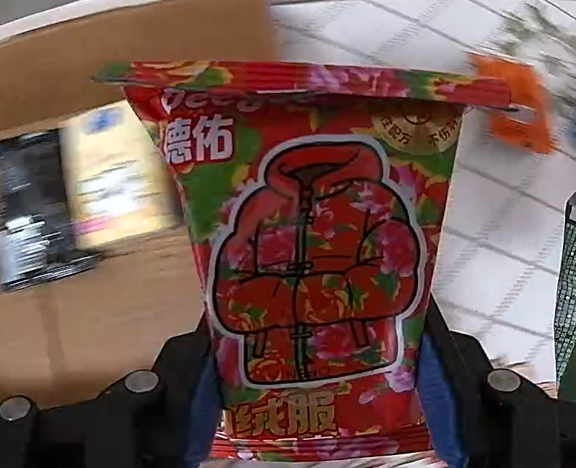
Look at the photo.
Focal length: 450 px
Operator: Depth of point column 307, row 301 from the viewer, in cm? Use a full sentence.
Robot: The z-distance from the camera to point column 307, row 301 is 10.3 cm.
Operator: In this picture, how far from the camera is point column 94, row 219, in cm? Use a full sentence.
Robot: The camera sees point column 94, row 219 at a depth of 26.6 cm.
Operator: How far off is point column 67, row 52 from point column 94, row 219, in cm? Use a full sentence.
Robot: Measured point to point, point column 94, row 219 and point column 67, row 52 are 10.8 cm apart.
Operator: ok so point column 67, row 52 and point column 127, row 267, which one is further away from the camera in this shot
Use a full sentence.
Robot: Comparing point column 127, row 267 and point column 67, row 52, the more distant object is point column 127, row 267.
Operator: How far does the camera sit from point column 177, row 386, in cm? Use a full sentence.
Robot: Along the camera's viewing axis, point column 177, row 386 is 9.3 cm out.
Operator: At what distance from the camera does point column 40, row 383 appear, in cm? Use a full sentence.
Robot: From the lens, point column 40, row 383 is about 29.2 cm away.
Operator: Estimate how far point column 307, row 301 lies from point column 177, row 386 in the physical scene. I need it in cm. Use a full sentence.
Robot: Point column 177, row 386 and point column 307, row 301 are 3.6 cm apart.
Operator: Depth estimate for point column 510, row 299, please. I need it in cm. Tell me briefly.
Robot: The scene depth at point column 510, row 299 is 33.1 cm.
